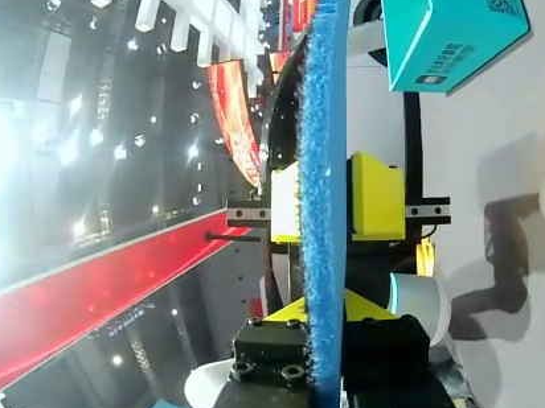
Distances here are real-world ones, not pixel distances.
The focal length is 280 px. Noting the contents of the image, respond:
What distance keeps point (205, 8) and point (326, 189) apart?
777.8cm

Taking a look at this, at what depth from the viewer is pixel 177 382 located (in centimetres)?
536.8

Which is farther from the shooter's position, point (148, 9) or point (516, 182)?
point (148, 9)

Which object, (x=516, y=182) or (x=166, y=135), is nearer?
(x=516, y=182)

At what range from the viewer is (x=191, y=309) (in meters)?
6.094

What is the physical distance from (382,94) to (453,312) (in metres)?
2.237

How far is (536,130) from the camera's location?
21.5 cm

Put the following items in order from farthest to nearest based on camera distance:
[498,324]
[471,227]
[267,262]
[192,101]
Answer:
[192,101], [267,262], [471,227], [498,324]

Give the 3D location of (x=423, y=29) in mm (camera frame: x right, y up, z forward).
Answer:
(174, 215, 257)

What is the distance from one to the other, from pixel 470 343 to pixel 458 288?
135 mm

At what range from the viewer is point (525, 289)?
243mm

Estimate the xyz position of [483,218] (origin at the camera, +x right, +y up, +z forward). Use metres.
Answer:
(0.360, -0.030, 0.386)

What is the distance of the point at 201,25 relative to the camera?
5857 millimetres

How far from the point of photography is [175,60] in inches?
215.42

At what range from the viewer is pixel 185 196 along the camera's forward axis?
6.046 metres

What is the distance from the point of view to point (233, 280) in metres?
6.370

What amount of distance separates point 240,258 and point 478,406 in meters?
6.218

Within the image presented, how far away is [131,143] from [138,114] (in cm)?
58.5

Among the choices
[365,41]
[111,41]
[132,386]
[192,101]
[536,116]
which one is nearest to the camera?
[536,116]

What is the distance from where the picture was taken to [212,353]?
639.8 centimetres

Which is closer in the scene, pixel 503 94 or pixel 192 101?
pixel 503 94

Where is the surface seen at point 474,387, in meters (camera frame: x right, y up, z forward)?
(0.351, -0.363, 0.341)

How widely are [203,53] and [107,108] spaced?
2.878 meters
